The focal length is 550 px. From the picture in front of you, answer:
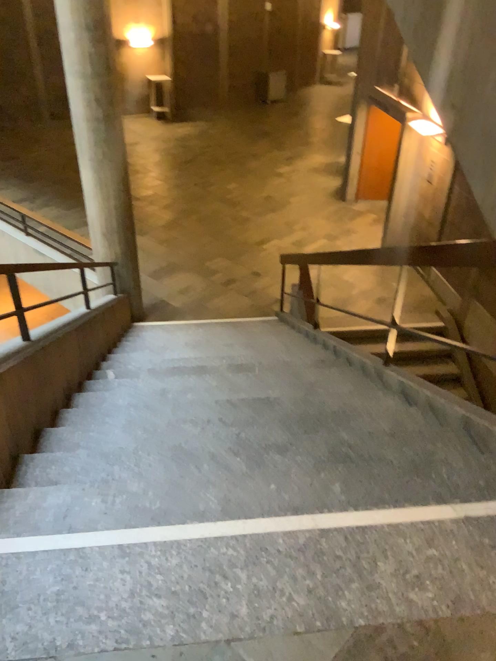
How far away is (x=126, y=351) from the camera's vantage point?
4438mm

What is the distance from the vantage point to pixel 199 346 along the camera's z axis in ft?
14.9

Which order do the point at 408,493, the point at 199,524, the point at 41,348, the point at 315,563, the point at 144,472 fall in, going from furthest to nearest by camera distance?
the point at 41,348, the point at 144,472, the point at 408,493, the point at 199,524, the point at 315,563

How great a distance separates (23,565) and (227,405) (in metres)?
1.65

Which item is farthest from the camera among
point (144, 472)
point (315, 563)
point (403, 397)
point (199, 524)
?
point (403, 397)

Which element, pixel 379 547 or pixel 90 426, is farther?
pixel 90 426

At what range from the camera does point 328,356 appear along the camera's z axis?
13.8 ft

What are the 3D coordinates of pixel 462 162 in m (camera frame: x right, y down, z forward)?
(1.14, -0.85, 2.90)

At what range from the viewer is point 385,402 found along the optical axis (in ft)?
9.67

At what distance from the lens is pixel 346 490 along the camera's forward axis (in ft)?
6.32

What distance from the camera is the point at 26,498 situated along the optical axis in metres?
1.90

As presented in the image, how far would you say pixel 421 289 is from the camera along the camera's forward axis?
320 centimetres

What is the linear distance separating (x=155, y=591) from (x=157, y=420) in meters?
1.40

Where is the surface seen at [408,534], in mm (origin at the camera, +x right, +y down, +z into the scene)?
(476, 624, 1617)

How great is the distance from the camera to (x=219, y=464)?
218cm

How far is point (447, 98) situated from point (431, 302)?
3.54 ft

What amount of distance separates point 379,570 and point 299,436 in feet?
3.31

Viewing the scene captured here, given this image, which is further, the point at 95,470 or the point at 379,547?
the point at 95,470

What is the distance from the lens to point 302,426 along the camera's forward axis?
8.66 ft

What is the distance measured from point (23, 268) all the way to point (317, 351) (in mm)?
2415

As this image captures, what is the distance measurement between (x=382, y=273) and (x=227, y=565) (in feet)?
8.11

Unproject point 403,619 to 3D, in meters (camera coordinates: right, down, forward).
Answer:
(0.39, 0.75, 1.38)

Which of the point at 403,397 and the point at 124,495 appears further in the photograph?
the point at 403,397
